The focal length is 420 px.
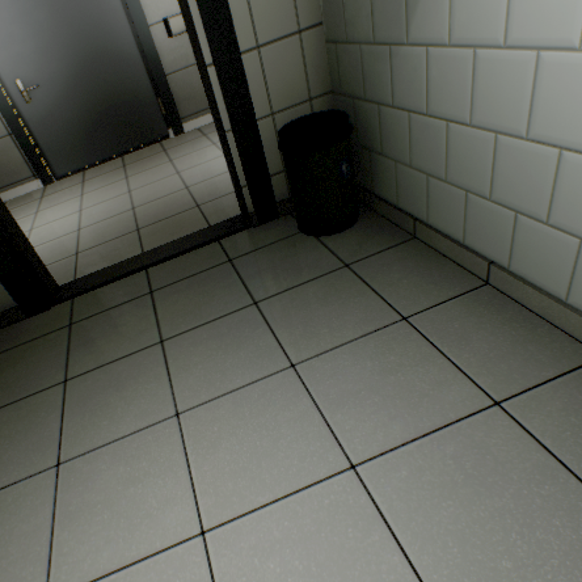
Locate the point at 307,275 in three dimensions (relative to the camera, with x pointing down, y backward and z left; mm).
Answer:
(-68, -2187, -70)

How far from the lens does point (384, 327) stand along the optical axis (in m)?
1.77

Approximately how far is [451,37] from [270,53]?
3.47ft

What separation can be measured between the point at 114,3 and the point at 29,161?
6.40ft

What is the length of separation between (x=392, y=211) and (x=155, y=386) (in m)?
1.53

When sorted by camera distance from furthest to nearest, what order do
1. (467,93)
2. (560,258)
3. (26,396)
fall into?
1. (26,396)
2. (467,93)
3. (560,258)

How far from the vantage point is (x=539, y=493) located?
1.15 meters

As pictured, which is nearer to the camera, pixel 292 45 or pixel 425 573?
pixel 425 573

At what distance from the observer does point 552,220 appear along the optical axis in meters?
1.49

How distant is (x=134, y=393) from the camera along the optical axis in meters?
1.73

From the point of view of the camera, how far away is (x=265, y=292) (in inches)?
84.3

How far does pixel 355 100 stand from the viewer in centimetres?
234

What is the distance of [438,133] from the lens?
1.84 meters

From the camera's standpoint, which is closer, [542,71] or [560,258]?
[542,71]

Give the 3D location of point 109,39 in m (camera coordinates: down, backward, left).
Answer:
(-2.71, -4.56, 2.00)

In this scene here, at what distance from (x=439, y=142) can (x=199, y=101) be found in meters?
4.17

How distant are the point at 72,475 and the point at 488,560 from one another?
53.4 inches

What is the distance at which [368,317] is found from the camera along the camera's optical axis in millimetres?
1837

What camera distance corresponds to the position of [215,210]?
313 centimetres

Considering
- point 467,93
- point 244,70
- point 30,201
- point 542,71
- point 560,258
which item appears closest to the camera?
point 542,71

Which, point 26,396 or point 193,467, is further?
point 26,396

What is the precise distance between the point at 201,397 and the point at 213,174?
261cm

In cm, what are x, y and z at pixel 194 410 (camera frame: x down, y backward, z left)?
(48, -159, 39)
